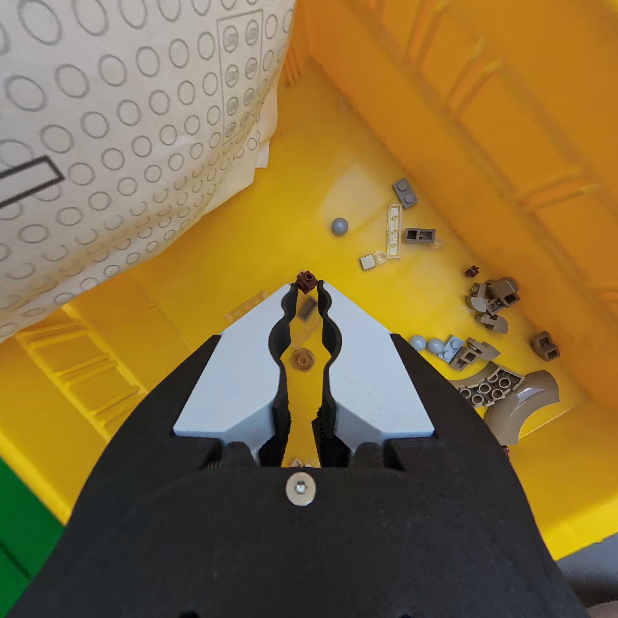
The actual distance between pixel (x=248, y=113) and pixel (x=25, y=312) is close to 10.6 cm.
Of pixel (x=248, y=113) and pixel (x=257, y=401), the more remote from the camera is pixel (x=248, y=113).
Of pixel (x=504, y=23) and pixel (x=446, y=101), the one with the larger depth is pixel (x=446, y=101).
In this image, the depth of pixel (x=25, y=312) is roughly 8.6 cm.
